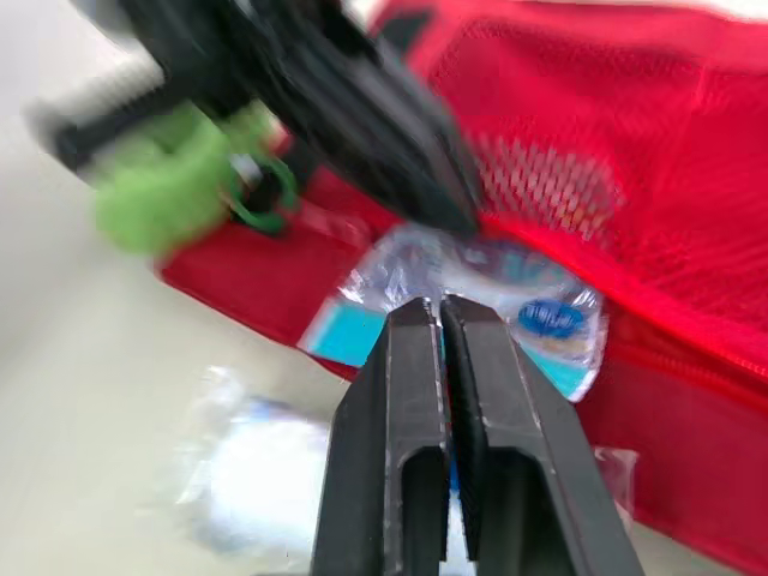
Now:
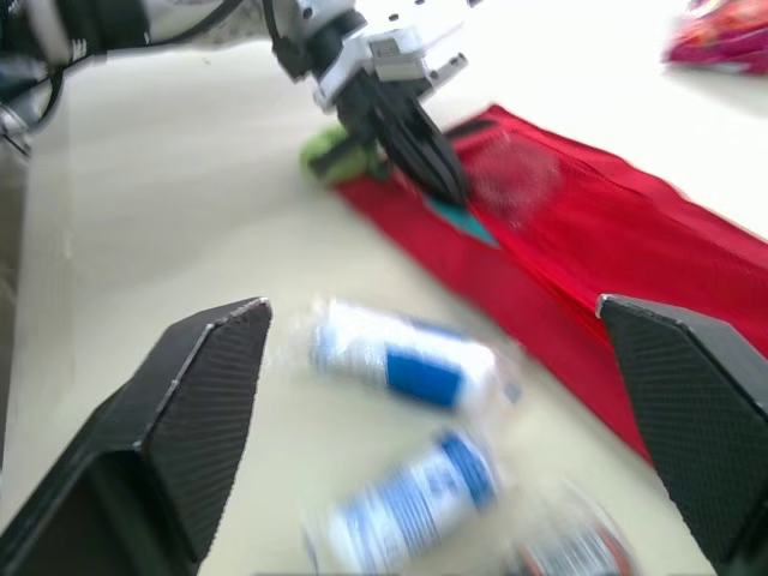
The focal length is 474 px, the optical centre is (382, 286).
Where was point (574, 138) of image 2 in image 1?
out of view
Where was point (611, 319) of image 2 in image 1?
on the gripper
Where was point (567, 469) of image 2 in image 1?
out of view
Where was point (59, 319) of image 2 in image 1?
out of view
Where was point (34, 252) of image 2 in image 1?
out of view
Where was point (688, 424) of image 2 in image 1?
on the gripper
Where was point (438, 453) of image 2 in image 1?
out of view
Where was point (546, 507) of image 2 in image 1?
out of view
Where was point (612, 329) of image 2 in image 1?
on the gripper
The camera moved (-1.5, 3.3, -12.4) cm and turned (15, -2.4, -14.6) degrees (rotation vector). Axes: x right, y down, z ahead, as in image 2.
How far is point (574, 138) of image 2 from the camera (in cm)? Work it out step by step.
Match in image 1: out of view, so can't triangulate
Estimated depth ~ 38.1 cm
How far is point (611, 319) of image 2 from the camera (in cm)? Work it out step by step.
Match in image 1: it moves with the camera, so can't triangulate
Estimated depth ~ 9.8 cm
